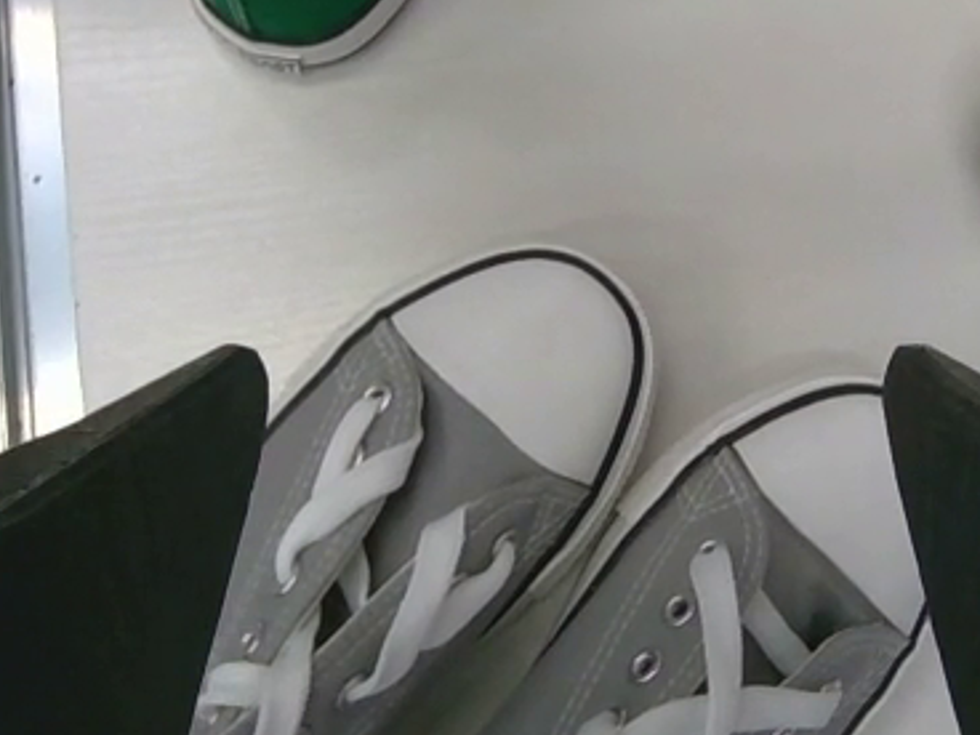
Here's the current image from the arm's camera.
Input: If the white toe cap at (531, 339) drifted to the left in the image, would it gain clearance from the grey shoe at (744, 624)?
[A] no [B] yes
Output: B
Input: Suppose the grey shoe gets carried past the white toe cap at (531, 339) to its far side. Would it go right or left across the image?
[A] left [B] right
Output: A
